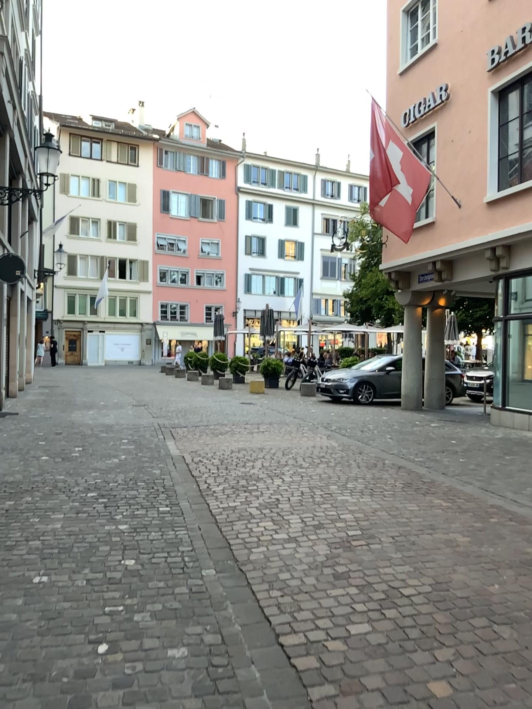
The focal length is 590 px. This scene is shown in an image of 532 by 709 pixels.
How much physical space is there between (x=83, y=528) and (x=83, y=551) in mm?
418

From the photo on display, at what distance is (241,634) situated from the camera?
292cm

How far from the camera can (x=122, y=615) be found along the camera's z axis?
3111mm

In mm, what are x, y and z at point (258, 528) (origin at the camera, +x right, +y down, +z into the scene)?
(-56, 1407, 4574)

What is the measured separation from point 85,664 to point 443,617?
177 centimetres

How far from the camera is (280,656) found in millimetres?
2703

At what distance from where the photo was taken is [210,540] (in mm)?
4348

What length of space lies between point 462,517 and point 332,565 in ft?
5.09

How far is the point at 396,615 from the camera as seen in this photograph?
3.09 meters

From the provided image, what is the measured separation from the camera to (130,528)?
452 centimetres

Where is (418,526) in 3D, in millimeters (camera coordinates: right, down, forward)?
(1196, 1399, 4617)

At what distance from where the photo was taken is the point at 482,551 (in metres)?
4.08

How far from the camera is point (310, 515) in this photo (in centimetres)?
488

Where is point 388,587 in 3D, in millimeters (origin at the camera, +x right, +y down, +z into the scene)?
(719, 1405, 3461)

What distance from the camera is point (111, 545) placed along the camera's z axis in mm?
4164
